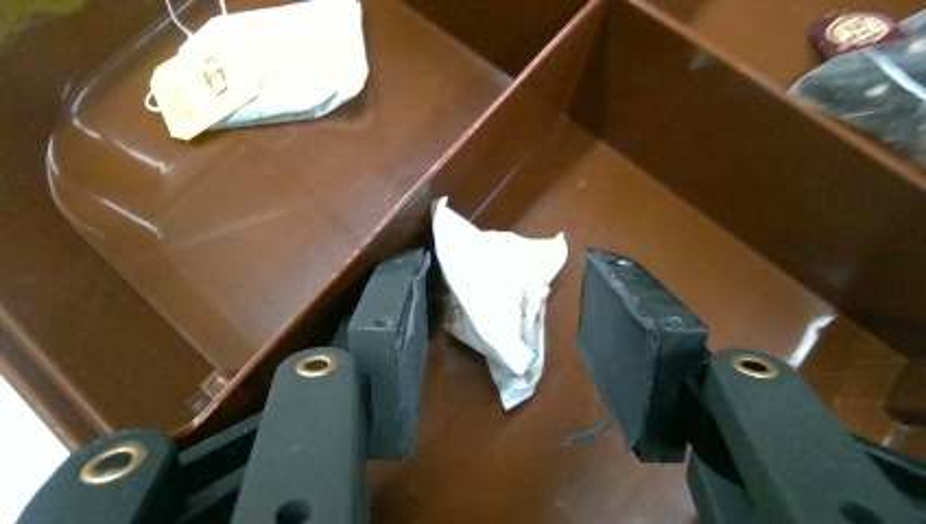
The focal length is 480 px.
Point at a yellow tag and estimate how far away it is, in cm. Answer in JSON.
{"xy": [204, 86], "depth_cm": 14.1}
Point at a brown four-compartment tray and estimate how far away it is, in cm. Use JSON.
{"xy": [597, 118], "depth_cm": 13.7}
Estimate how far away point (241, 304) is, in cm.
13.1
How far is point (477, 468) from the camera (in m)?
0.12
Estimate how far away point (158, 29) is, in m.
0.15
